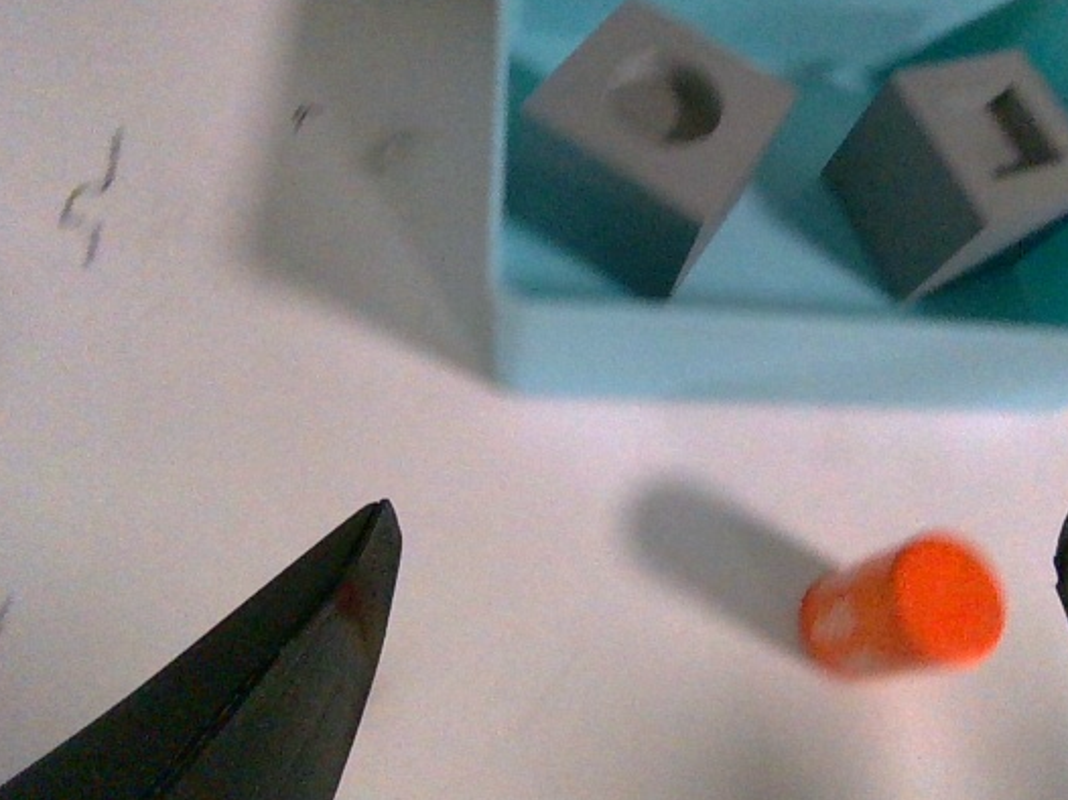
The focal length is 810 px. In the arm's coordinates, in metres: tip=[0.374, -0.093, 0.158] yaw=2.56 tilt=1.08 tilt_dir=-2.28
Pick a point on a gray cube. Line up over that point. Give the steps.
Gray cube: pixel (967, 157)
Spot straight below the gripper: (493, 722)
Error right in the image ≈ 0.181 m
Error up in the image ≈ 0.235 m
Image right, in the arm's axes = (cos(yaw), sin(yaw)) = (cos(2.56), sin(2.56)) = (-0.836, 0.549)
Image up, in the arm's axes = (-sin(yaw), cos(yaw)) = (-0.549, -0.836)
Move = error right × image right + error up × image up = 0.181 × (-0.836, 0.549) + 0.235 × (-0.549, -0.836) = (-0.280, -0.097) m
New position = tip + move = (0.374, -0.093) + (-0.280, -0.097) = (0.094, -0.190) m
Length of the move = √((-0.280)² + (-0.097)²) = 0.296 m
Already lined up (within 0.02 m)? 0.296 ≥ 0.02, so no
